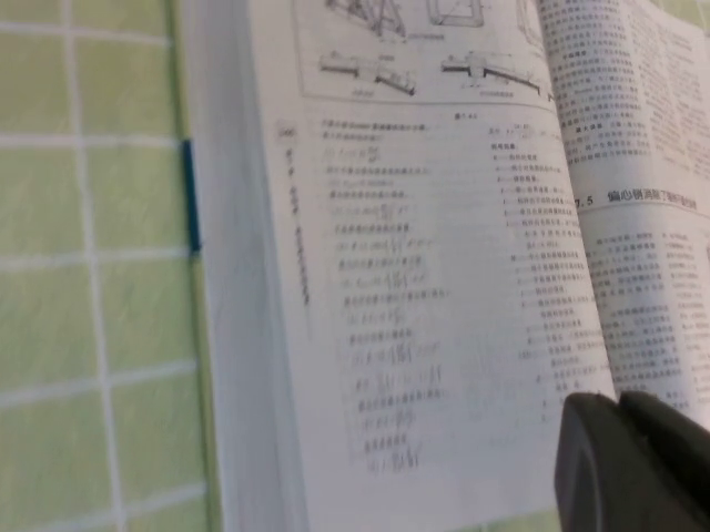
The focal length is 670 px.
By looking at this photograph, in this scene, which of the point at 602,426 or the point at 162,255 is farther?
the point at 162,255

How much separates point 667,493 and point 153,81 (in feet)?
0.905

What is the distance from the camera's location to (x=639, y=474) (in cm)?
8.3

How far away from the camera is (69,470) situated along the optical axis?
0.789ft

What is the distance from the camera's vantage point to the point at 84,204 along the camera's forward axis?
0.882 feet

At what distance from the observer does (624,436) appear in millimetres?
93

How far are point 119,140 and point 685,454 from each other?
0.253 m

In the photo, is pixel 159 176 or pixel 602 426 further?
pixel 159 176

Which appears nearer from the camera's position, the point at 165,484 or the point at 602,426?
the point at 602,426

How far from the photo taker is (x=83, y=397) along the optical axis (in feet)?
0.818

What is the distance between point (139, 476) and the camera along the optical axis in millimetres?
251

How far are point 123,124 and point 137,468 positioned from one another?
14.2 centimetres

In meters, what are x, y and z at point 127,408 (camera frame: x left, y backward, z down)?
(0.085, -0.255, 0.050)

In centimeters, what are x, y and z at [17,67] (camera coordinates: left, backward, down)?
(13.4, -27.1, -8.4)

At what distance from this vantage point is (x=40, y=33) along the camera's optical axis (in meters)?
0.279

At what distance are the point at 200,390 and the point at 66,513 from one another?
6.4 cm

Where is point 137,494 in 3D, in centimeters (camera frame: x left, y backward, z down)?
(7.9, -24.9, 8.1)

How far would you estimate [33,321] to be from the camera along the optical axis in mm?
248

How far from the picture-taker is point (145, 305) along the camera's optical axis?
270 millimetres

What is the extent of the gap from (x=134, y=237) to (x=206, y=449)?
0.090m
